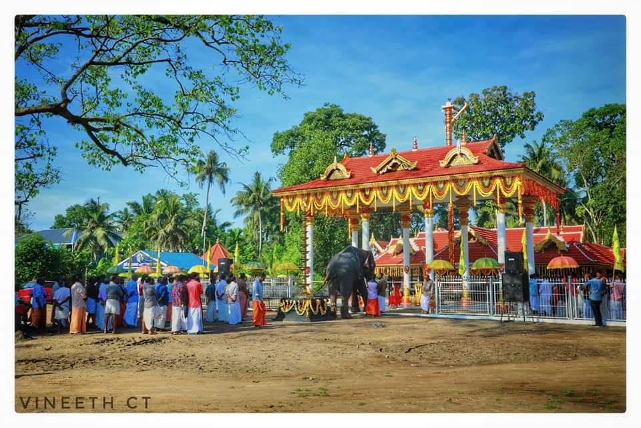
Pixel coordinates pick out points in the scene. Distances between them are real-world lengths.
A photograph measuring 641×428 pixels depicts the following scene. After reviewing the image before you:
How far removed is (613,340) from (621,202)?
13.0m

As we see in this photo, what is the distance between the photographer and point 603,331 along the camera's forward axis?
42.6 ft

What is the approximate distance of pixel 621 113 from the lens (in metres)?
17.9

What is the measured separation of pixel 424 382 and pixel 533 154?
30.2m

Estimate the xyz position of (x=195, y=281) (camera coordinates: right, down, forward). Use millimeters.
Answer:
(-2961, 1595, 13648)

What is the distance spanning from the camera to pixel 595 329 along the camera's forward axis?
13344 millimetres

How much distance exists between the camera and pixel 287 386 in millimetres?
8352

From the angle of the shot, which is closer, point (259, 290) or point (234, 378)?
point (234, 378)

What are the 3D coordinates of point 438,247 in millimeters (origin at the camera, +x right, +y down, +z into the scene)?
(5790, 1657, 28203)

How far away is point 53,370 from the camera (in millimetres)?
9648

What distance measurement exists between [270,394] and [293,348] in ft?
11.2

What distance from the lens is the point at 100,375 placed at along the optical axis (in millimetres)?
9297

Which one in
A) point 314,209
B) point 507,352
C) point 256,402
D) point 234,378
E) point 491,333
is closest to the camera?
point 256,402

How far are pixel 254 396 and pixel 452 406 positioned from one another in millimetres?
2638

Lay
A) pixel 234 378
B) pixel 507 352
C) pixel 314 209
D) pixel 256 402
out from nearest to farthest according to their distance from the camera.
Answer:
pixel 256 402 < pixel 234 378 < pixel 507 352 < pixel 314 209

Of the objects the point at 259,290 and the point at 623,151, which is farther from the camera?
the point at 623,151

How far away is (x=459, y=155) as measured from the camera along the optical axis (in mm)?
18266

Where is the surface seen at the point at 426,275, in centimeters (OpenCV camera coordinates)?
(361, 210, 1948)

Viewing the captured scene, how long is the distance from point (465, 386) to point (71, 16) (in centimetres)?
928

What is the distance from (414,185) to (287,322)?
245 inches

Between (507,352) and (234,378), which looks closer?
(234,378)

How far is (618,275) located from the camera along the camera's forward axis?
1808 centimetres

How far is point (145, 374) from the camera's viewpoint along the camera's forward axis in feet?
30.4
